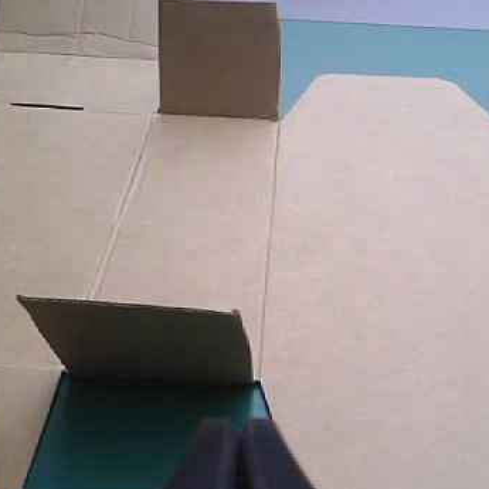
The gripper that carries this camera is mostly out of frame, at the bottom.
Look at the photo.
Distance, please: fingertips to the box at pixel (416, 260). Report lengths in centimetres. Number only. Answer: 33.0
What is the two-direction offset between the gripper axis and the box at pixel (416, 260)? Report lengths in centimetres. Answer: 11.2 to the right and 6.4 down
